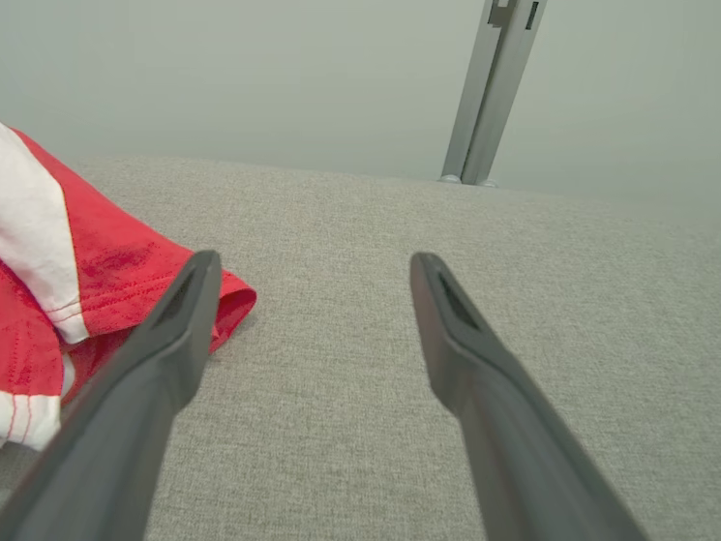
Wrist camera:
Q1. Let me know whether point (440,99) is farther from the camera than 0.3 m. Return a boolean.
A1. true

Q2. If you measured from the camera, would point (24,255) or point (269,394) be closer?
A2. point (24,255)

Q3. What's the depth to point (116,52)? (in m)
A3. 0.588 m

